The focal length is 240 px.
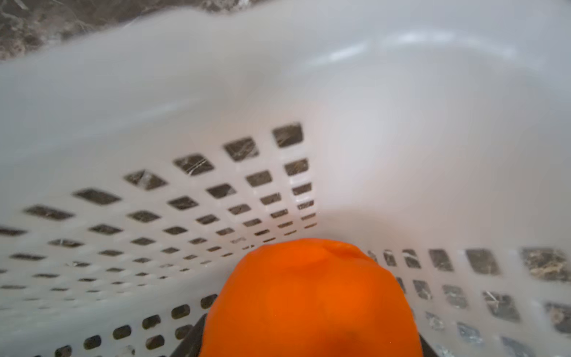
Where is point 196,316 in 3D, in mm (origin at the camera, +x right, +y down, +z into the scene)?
(-46, 67, 128)

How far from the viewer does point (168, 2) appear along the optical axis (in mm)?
172

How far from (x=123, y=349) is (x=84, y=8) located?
201 mm

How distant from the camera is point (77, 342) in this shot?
13.2 cm

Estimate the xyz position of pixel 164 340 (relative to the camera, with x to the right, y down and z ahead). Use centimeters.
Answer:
(-6.1, 7.8, 12.8)

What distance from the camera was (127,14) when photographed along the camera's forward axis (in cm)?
17.3

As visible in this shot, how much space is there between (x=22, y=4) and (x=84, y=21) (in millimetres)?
47

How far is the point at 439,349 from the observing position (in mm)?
71

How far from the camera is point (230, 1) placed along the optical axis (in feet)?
0.55

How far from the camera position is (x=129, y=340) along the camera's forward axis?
12.9 centimetres

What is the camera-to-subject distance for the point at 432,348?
0.243ft

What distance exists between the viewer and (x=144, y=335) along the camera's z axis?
12.8 cm

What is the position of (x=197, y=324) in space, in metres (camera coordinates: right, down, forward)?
(-0.028, 0.044, 0.079)

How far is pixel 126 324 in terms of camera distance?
0.427 ft

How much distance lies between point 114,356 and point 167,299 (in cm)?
3.7
